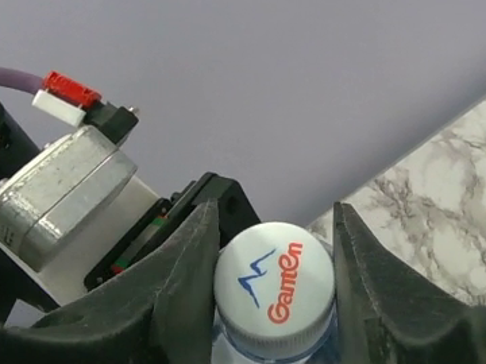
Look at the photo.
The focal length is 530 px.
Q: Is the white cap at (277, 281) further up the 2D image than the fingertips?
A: No.
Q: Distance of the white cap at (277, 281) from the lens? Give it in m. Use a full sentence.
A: As far as I can tell, the white cap at (277, 281) is 0.13 m from the camera.
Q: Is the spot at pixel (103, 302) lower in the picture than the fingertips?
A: Yes.
